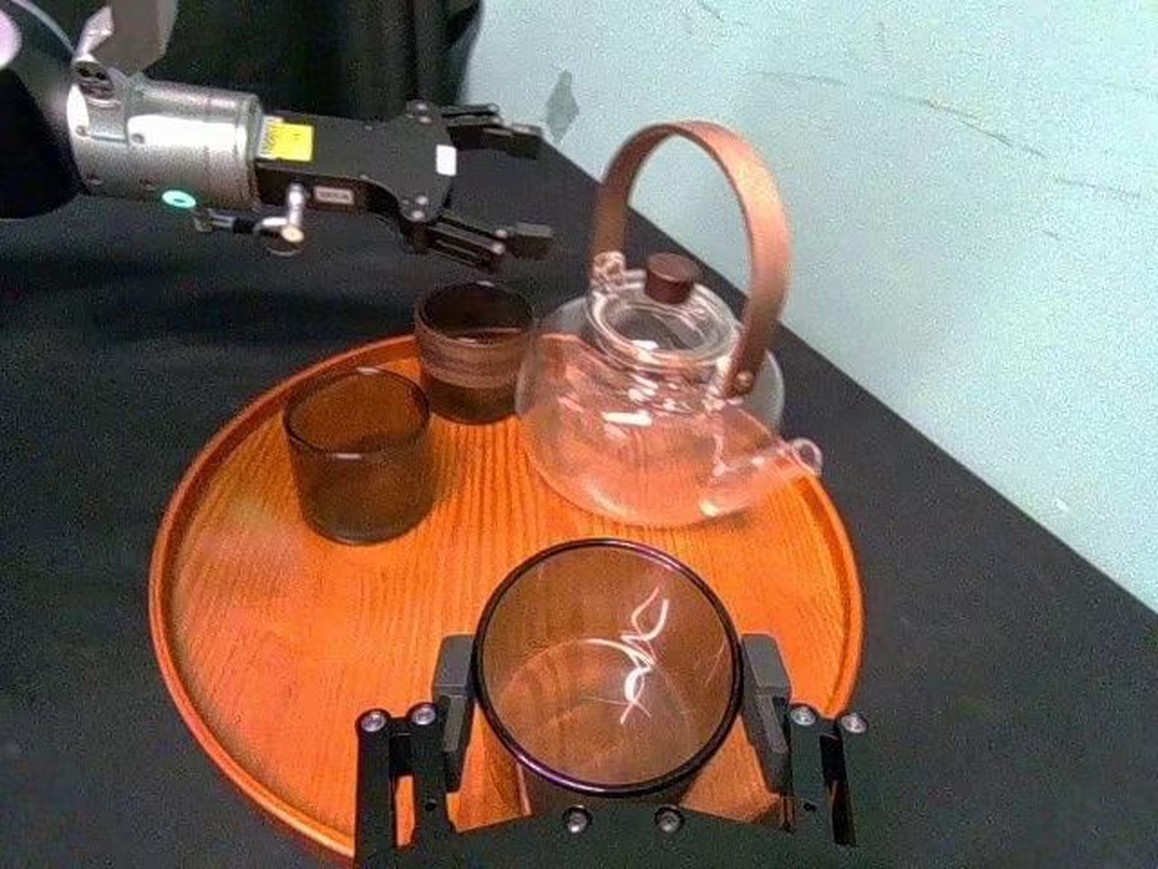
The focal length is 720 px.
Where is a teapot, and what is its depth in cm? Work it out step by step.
Position in the image: (648, 397)
Opposite edges: (625, 143), (682, 523)
Apparent size = sqrt((682 - 625)^2 + (523 - 143)^2) = 384 px
True size: about 18.5 cm
Depth = focal length * true size / apparent size = 720 * 18.5 / 384 = 34.7 cm
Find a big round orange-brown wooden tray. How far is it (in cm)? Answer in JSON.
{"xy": [286, 632], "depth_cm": 30.2}
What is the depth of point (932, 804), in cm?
28.0
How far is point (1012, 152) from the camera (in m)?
0.386
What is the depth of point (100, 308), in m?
0.477
